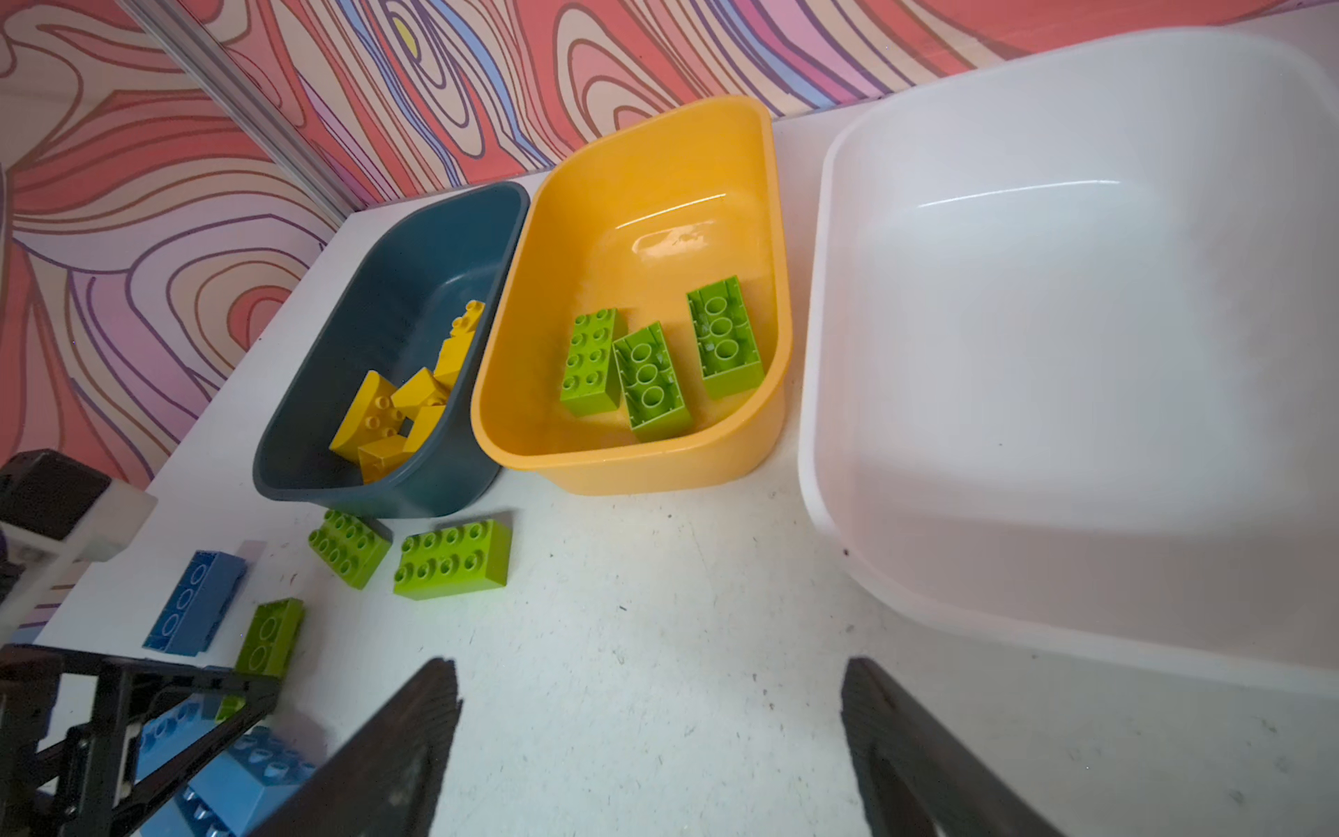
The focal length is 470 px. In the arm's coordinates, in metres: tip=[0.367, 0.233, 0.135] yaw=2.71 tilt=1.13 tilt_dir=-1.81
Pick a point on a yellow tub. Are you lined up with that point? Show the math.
Yellow tub: pixel (653, 203)
Going straight down, the gripper lands at: (753, 729)
Offset right in the picture ≈ -0.024 m
Offset up in the picture ≈ 0.324 m
Picture right, in the arm's axes = (cos(yaw), sin(yaw)) = (cos(2.71), sin(2.71)) = (-0.908, 0.418)
Picture up, in the arm's axes = (-sin(yaw), cos(yaw)) = (-0.418, -0.908)
Move = offset right × picture right + offset up × picture up = -0.024 × (-0.908, 0.418) + 0.324 × (-0.418, -0.908) = (-0.114, -0.304) m
New position = tip + move = (0.367, 0.233) + (-0.114, -0.304) = (0.253, -0.071) m
Distance to move = √((-0.114)² + (-0.304)²) = 0.325 m
Lined up (within 0.02 m)? 0.325 ≥ 0.02, so no
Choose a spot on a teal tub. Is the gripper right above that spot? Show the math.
Teal tub: pixel (405, 290)
Going straight down, the gripper lands at: (753, 729)
Offset right in the picture ≈ -0.252 m
Offset up in the picture ≈ 0.317 m
Picture right, in the arm's axes = (cos(yaw), sin(yaw)) = (cos(2.71), sin(2.71)) = (-0.908, 0.418)
Picture up, in the arm's axes = (-sin(yaw), cos(yaw)) = (-0.418, -0.908)
Move = offset right × picture right + offset up × picture up = -0.252 × (-0.908, 0.418) + 0.317 × (-0.418, -0.908) = (0.096, -0.393) m
New position = tip + move = (0.367, 0.233) + (0.096, -0.393) = (0.463, -0.160) m
Distance to move = √(0.096² + (-0.393)²) = 0.405 m
Lined up (within 0.02 m)? 0.405 ≥ 0.02, so no
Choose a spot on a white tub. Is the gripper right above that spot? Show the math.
White tub: pixel (1086, 290)
Going straight down, the gripper lands at: (753, 729)
Offset right in the picture ≈ 0.181 m
Offset up in the picture ≈ 0.156 m
Picture right, in the arm's axes = (cos(yaw), sin(yaw)) = (cos(2.71), sin(2.71)) = (-0.908, 0.418)
Picture up, in the arm's axes = (-sin(yaw), cos(yaw)) = (-0.418, -0.908)
Move = offset right × picture right + offset up × picture up = 0.181 × (-0.908, 0.418) + 0.156 × (-0.418, -0.908) = (-0.230, -0.066) m
New position = tip + move = (0.367, 0.233) + (-0.230, -0.066) = (0.137, 0.167) m
Distance to move = √((-0.230)² + (-0.066)²) = 0.239 m
Lined up (within 0.02 m)? 0.239 ≥ 0.02, so no
